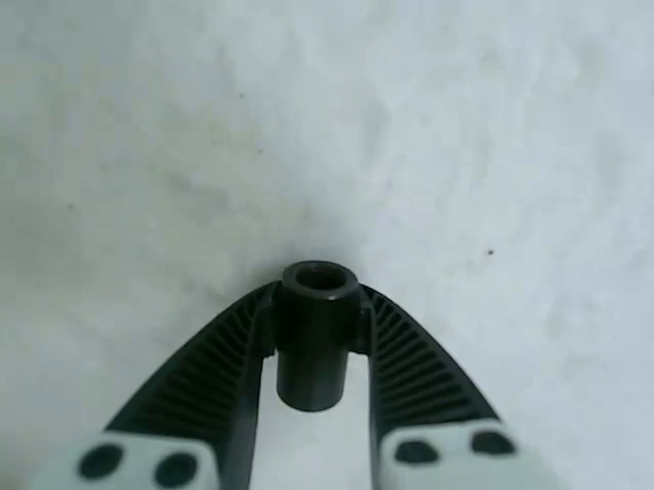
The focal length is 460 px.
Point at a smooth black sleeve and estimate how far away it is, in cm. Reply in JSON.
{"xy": [312, 356], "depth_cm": 11.9}
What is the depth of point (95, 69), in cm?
11.2
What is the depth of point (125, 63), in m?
0.112
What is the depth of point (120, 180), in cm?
12.0
